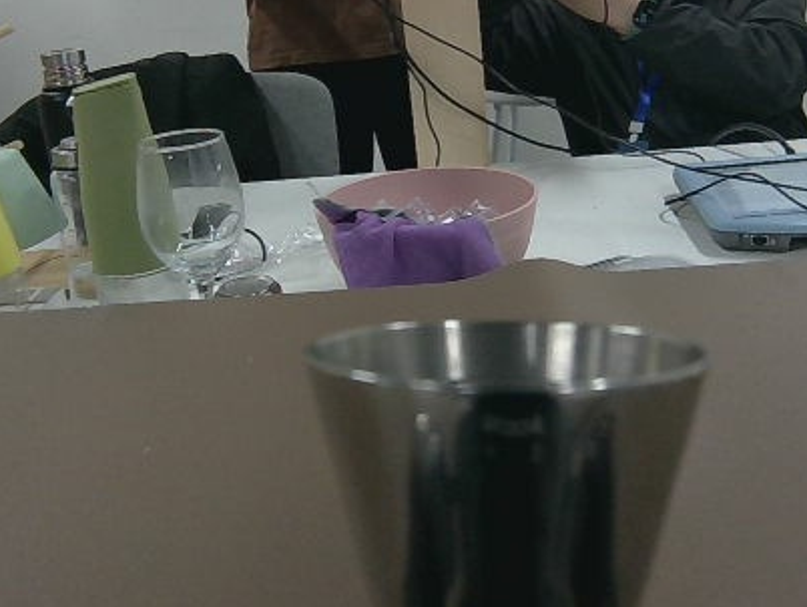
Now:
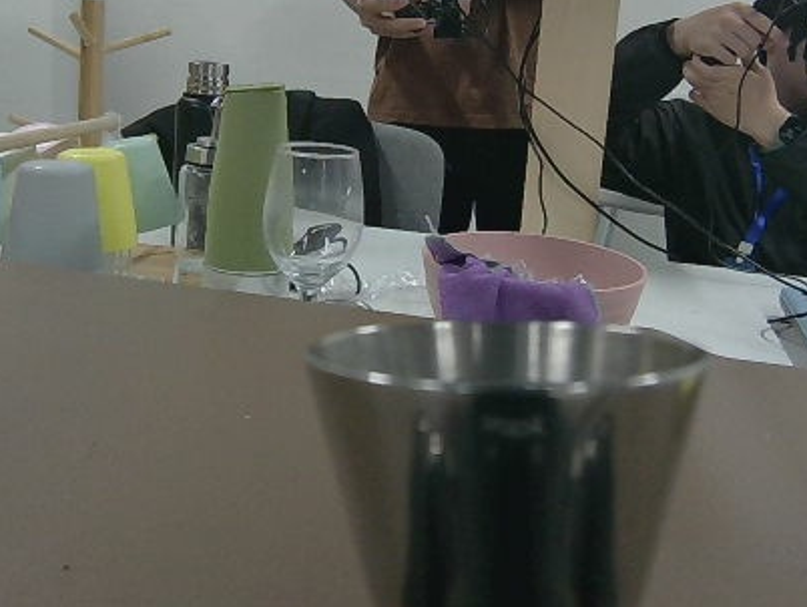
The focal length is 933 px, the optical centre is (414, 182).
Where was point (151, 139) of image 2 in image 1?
[14, 149]
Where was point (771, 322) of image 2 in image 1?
[669, 203]
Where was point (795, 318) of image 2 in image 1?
[690, 196]
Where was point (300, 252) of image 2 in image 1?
[186, 243]
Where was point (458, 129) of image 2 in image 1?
[345, 62]
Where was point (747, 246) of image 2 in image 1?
[638, 125]
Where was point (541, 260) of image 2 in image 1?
[436, 193]
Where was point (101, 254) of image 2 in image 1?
out of view
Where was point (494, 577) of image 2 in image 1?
moved
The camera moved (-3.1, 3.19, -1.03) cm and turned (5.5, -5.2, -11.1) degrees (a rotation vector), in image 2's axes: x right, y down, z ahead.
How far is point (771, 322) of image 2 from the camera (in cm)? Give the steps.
Match in image 1: (669, 203)
Lens distortion: small
Corrected for the turn = (669, 203) rotated by (-5.5, 5.2, 11.1) degrees = (747, 354)
Disparity in y = 354 - 322 = 32 px
Pixels from centre = 354 - 182 = 172 px
Depth = (focal length × move down - pixels from centre × move ahead) / disparity = (933 × 3.19 - 172 × (-1.03)) / 32 = (2976.27 - (-177.16)) / 32 = 3153.43 / 32 = 98.5 cm
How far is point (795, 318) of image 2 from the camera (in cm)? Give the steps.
Match in image 1: (690, 196)
Lens distortion: small
Corrected for the turn = (690, 196) rotated by (-5.5, 5.2, 11.1) degrees = (770, 351)
Disparity in y = 351 - 318 = 33 px
Pixels from centre = 351 - 182 = 169 px
Depth = (focal length × move down - pixels from centre × move ahead) / disparity = (933 × 3.19 - 169 × (-1.03)) / 33 = (2976.27 - (-174.07)) / 33 = 3150.34 / 33 = 95.5 cm
